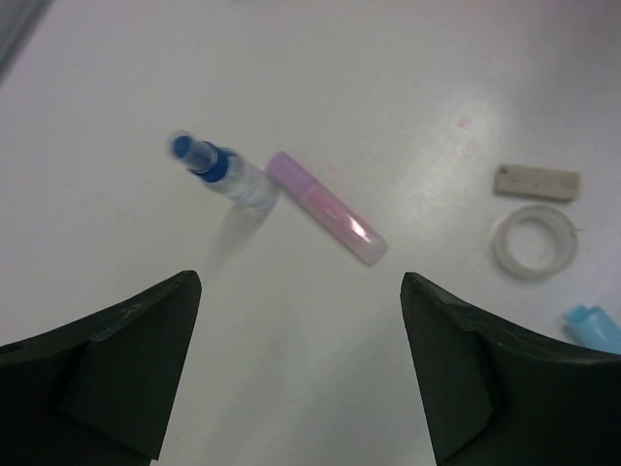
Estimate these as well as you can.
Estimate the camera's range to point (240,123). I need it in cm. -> roughly 33.7 cm
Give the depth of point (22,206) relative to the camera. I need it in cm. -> roughly 38.3 cm
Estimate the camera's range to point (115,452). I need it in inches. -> roughly 3.5 in
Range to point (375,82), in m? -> roughly 0.313 m
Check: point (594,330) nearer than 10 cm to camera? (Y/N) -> N
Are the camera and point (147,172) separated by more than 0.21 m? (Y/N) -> Y
